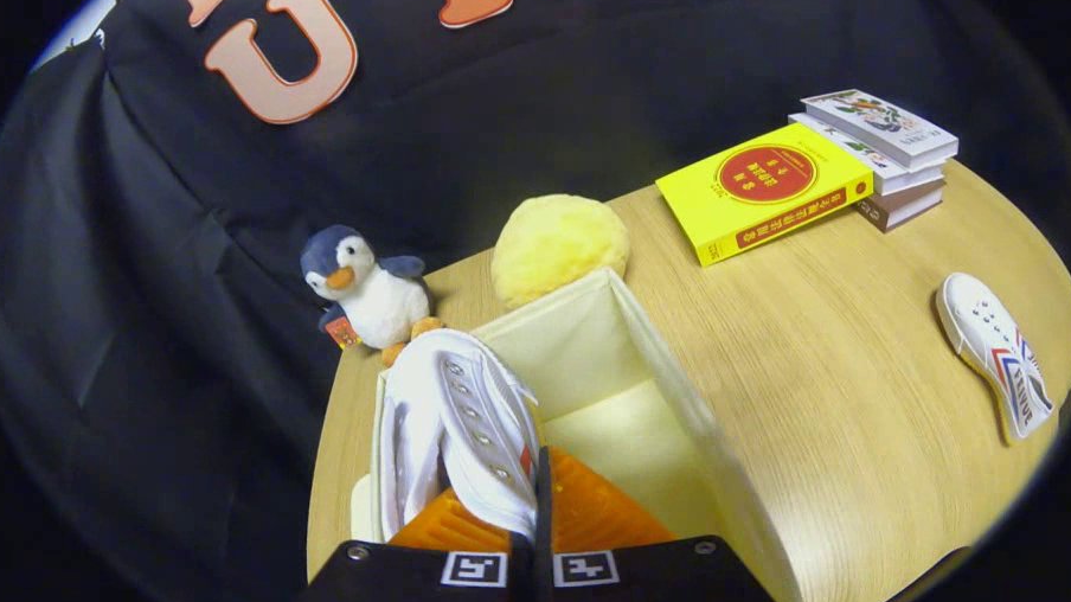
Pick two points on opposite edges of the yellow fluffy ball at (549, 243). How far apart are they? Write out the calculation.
Physical size ≈ 15.8 cm
Opposite edges: (490, 262), (623, 222)
Size in the image = √((623 − 490)² + (262 − 222)²) = 139 px
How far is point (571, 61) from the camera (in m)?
0.507
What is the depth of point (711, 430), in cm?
16.1
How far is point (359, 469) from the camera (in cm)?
40.1
